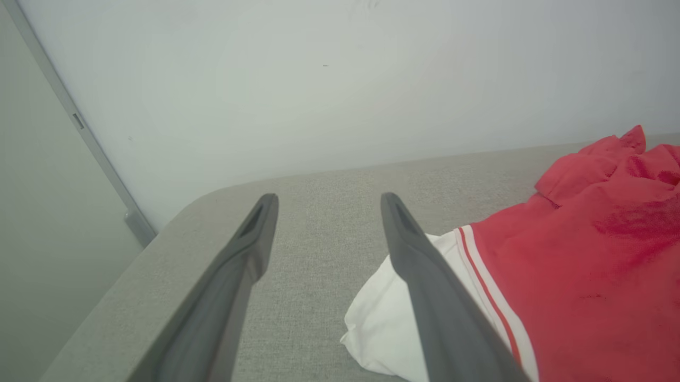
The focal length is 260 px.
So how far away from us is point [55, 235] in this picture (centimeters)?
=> 54.7
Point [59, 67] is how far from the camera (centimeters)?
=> 56.6
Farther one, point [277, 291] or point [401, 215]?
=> point [277, 291]
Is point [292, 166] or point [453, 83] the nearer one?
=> point [453, 83]
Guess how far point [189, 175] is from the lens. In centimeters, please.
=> 70.4
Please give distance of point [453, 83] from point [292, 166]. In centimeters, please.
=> 41.7
